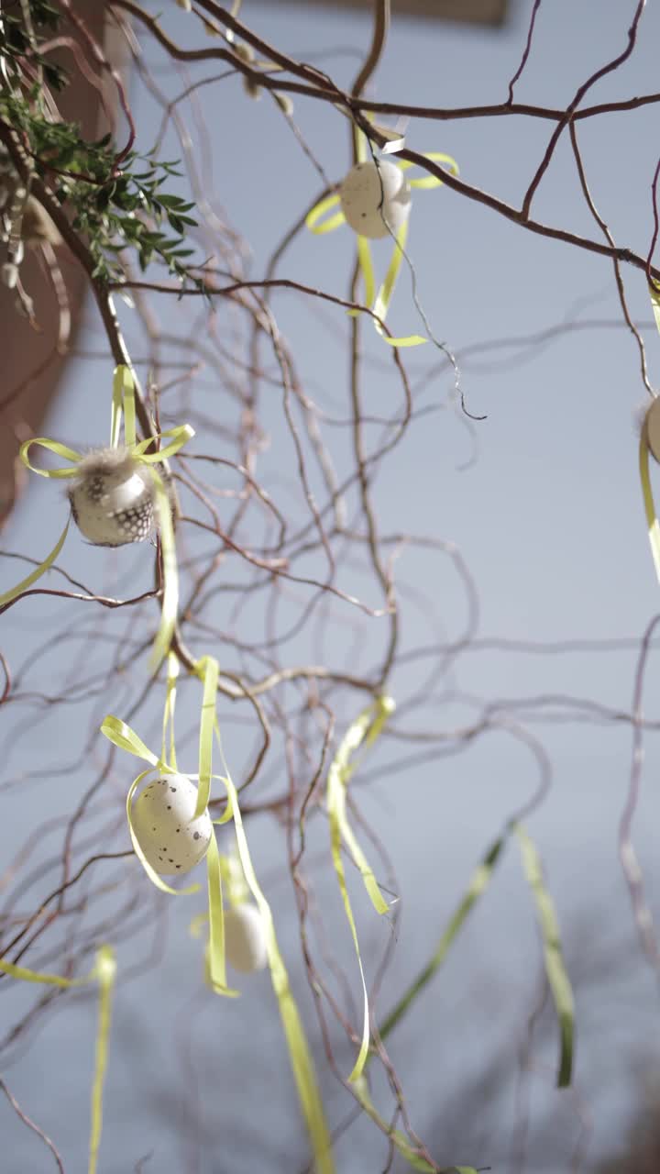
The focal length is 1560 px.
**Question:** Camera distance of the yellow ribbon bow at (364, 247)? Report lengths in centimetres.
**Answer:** about 69.9 centimeters

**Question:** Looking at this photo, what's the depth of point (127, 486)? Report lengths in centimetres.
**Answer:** about 59.4 centimeters

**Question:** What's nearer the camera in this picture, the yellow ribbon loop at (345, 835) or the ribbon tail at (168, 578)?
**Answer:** the ribbon tail

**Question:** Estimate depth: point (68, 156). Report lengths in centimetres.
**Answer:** about 62.8 centimeters

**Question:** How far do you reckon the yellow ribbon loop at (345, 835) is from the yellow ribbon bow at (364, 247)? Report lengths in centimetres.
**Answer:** about 26.9 centimeters

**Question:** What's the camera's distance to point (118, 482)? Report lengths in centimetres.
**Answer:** about 59.3 centimeters

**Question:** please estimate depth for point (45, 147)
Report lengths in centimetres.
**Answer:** about 64.8 centimeters

